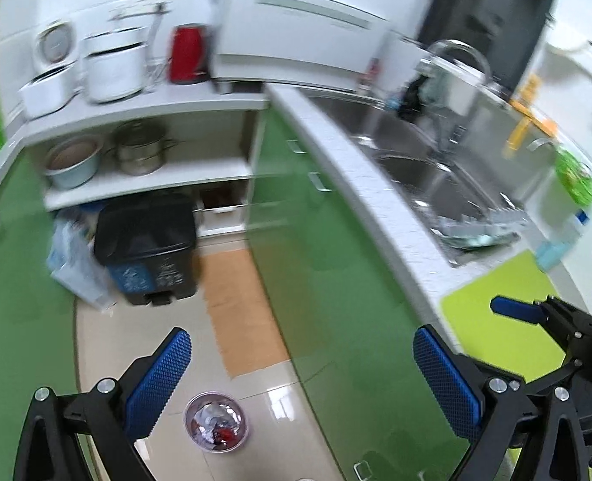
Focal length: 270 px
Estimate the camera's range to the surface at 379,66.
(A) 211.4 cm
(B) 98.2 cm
B
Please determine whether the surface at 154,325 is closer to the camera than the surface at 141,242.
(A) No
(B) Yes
A
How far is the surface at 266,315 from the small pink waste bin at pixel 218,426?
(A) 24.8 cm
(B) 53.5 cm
B
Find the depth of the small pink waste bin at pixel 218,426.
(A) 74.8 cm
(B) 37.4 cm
A
